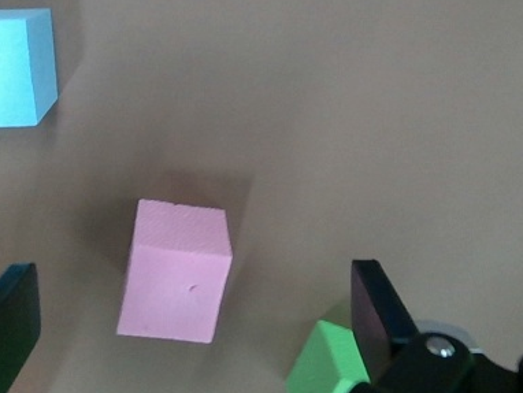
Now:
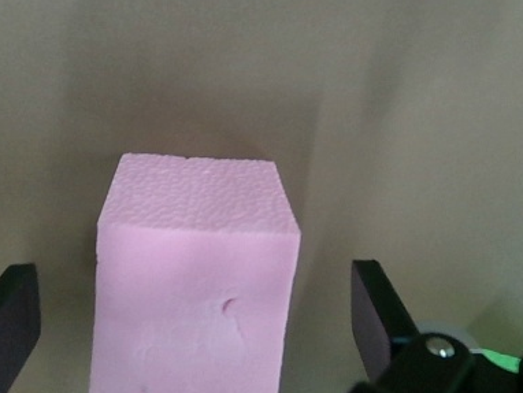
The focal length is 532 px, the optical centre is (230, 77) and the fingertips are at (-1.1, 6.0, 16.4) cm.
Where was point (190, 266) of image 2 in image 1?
[175, 268]
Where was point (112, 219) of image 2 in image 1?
[138, 243]
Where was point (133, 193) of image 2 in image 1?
[148, 227]
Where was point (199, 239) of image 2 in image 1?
[181, 256]
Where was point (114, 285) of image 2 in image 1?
[136, 274]
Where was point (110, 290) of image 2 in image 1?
[134, 277]
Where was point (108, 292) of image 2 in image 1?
[133, 277]
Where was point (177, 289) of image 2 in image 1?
[167, 279]
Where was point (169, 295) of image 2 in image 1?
[163, 281]
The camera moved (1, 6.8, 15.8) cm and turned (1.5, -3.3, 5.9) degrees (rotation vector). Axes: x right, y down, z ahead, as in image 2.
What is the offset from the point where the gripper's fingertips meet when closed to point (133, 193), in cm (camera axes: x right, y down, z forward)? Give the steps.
Match in image 1: (148, 227)
Lens distortion: small
Without the rotation = (148, 227) rotated by (-1.5, 3.3, -5.9) degrees = (195, 247)
Disparity in x = 195 - 133 = 62 px
Pixels from centre = 195 - 230 = -35 px
Depth = (focal length * move right - pixels from centre * move ahead) / disparity = (532 * 1 - (-35) * 15.8) / 62 = (532 - (-553)) / 62 = 1085 / 62 = 17.5 cm
Right of the camera = (x - centre x) * depth / focal length = (133 - 230) * 17.5 / 532 = -3.2 cm
Down from the camera = (y - centre y) * depth / focal length = (193 - 77) * 17.5 / 532 = 3.8 cm
From the fingertips = (right, down, depth) - fingertips = (-3.2, 3.8, 17.5) - (-1.1, 6.0, 16.4) = (-2.1, -2.2, 1.1) cm
Between the fingers? no
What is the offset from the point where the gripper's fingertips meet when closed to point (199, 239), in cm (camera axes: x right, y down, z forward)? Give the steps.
Match in image 1: (181, 256)
Lens distortion: small
Without the rotation = (181, 256) rotated by (-1.5, 3.3, -5.9) degrees = (231, 274)
Disparity in y = 274 - 239 = 35 px
Pixels from centre = 274 - 77 = 197 px
Depth = (focal length * move down - pixels from centre * move ahead) / disparity = (532 * 6.8 - 197 * 15.8) / 35 = (3617.6 - 3112.6) / 35 = 505 / 35 = 14.4 cm
Right of the camera = (x - centre x) * depth / focal length = (199 - 230) * 14.4 / 532 = -0.8 cm
Down from the camera = (y - centre y) * depth / focal length = (239 - 77) * 14.4 / 532 = 4.4 cm
From the fingertips = (right, down, depth) - fingertips = (-0.8, 4.4, 14.4) - (-1.1, 6.0, 16.4) = (0.3, -1.6, -2.0) cm
Between the fingers? maybe
